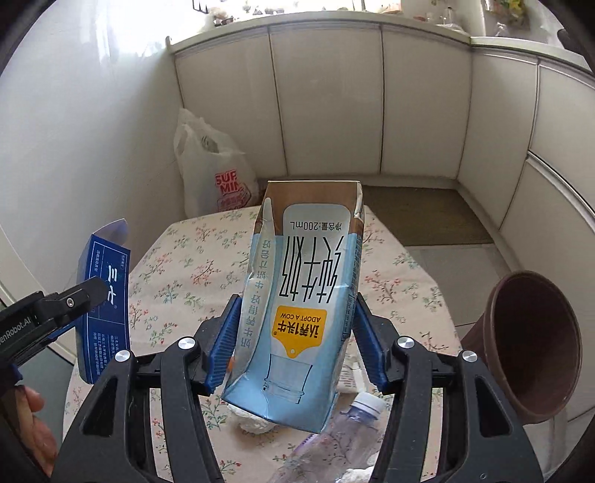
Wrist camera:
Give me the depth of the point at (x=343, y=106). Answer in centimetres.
approximately 74.7 centimetres
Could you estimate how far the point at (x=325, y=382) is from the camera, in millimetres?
approximately 82 millimetres
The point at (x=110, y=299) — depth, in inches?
approximately 4.7 inches
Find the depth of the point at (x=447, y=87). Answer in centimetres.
approximately 60.6 centimetres
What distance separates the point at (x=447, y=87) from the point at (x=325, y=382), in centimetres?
approximately 103.7 centimetres
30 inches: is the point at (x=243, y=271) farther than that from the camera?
no
